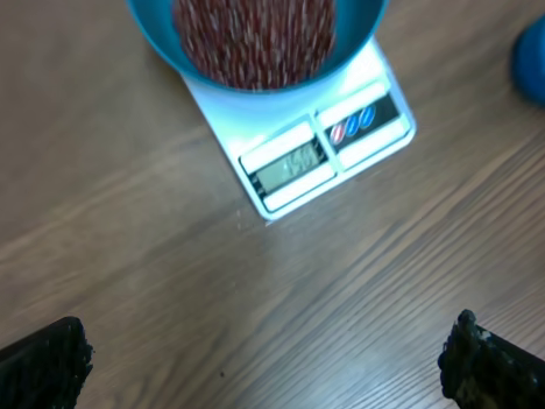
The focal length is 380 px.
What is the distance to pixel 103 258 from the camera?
1.080 ft

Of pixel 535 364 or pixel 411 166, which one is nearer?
pixel 535 364

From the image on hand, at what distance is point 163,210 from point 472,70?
30.9 cm

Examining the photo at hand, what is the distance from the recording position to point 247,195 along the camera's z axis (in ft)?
1.10

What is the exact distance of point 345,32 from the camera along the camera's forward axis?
0.932 feet

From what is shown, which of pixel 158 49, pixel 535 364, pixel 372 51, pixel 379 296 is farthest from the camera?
pixel 379 296

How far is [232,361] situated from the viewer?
33.6 centimetres

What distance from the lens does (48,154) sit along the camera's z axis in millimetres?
326

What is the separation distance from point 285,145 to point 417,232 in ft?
0.48

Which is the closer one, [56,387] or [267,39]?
[56,387]

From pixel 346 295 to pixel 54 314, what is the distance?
258 mm

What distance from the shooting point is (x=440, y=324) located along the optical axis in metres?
0.35

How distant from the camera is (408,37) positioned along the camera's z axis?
344mm

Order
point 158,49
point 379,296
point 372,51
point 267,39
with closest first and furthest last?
point 158,49 < point 267,39 < point 372,51 < point 379,296

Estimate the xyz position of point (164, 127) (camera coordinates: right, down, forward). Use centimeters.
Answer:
(-9.4, -6.7, 33.2)

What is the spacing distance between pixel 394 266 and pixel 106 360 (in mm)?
269

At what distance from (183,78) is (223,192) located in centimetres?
10.2

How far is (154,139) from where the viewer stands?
0.33m

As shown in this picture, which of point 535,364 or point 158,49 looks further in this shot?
point 158,49

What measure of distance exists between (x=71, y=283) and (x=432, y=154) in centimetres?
34.2

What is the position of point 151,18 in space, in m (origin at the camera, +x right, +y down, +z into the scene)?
(-0.082, -0.127, 0.257)

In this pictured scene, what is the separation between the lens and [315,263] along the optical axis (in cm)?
34.0

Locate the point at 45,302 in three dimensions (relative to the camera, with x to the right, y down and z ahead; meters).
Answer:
(-0.197, 0.085, 0.326)
